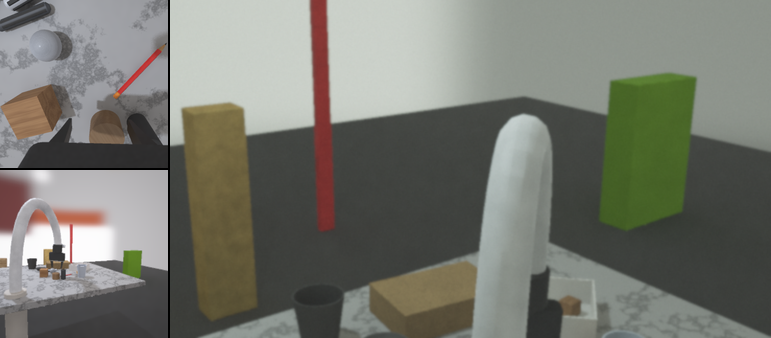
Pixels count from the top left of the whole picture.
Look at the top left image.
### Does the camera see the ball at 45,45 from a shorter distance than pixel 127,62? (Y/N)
Y

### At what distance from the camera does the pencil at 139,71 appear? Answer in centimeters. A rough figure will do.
19 centimeters

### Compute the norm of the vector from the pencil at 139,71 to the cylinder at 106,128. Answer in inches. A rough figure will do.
4 inches

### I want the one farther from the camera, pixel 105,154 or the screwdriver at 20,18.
the screwdriver at 20,18

